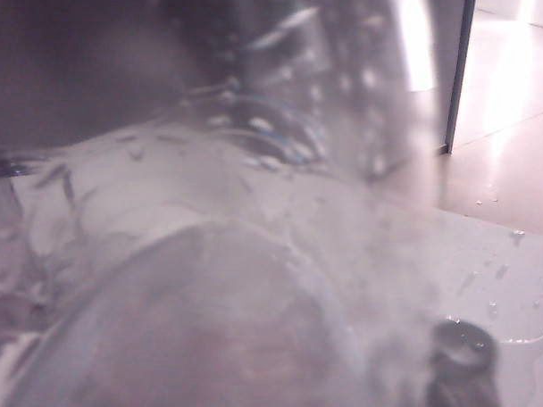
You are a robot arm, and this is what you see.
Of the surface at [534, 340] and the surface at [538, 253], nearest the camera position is the surface at [534, 340].
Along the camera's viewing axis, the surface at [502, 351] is twenty-one centimetres out.
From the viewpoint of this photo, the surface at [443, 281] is twenty-six centimetres away.
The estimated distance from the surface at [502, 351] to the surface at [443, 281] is six centimetres.
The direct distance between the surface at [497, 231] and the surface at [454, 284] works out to seven centimetres.
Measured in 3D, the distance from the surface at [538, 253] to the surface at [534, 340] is eight centimetres.
